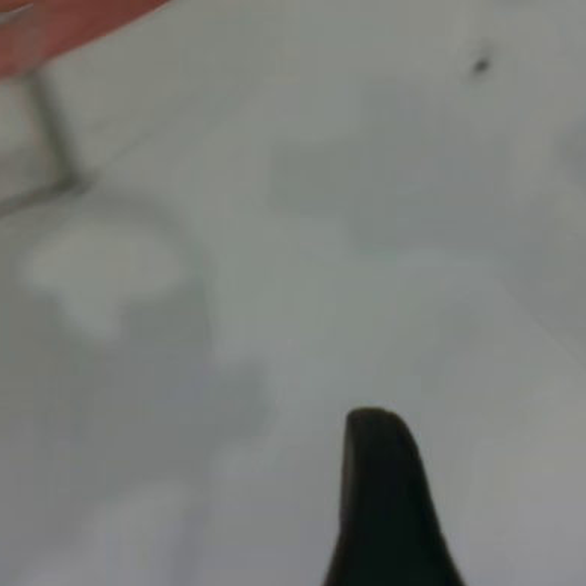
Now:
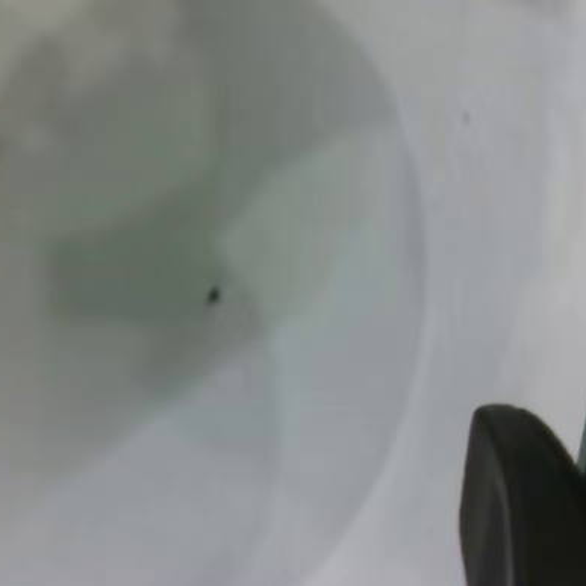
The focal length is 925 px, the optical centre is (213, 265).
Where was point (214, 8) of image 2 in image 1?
out of view
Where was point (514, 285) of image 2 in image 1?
out of view
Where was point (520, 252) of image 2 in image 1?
out of view
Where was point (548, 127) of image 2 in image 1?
out of view
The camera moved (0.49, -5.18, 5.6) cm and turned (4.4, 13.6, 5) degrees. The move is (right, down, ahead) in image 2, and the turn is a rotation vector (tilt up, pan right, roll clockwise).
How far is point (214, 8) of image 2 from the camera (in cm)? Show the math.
Same point in image 1: out of view, so can't triangulate
Depth by eye: about 28.2 cm
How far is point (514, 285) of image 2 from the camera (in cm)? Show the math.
Same point in image 1: out of view, so can't triangulate
Depth by eye: about 34.1 cm
